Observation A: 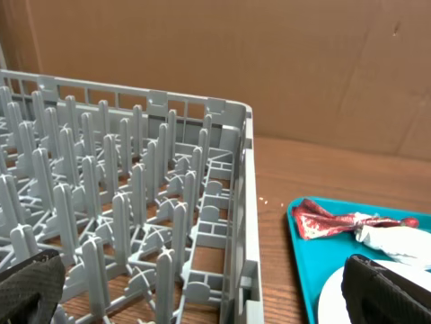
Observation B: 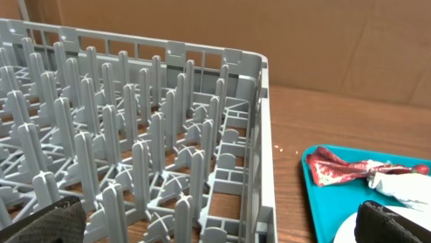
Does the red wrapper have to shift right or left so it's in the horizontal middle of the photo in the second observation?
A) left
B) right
A
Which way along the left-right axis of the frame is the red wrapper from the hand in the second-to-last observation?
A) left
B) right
B
